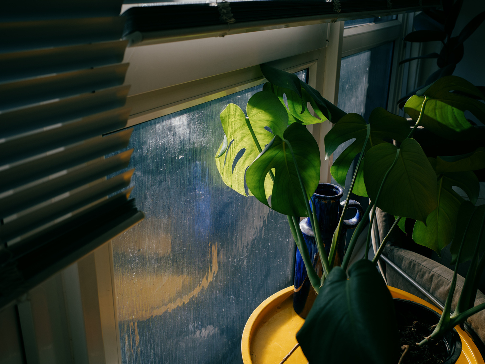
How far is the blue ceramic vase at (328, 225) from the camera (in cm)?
97.1
